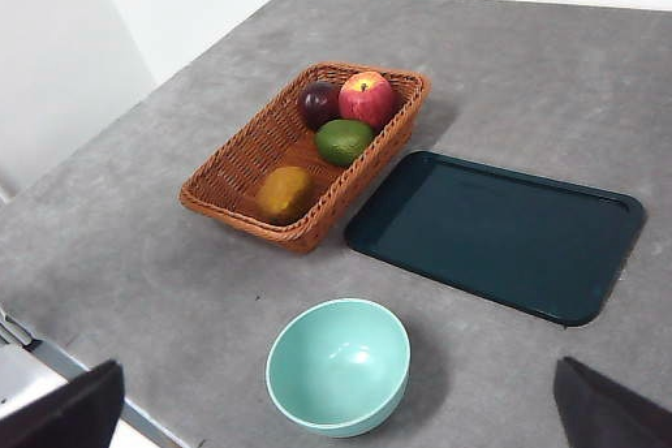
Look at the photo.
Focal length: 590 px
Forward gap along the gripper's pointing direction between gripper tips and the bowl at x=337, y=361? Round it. 34 centimetres
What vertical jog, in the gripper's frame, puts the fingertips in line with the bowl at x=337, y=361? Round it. 22 centimetres down
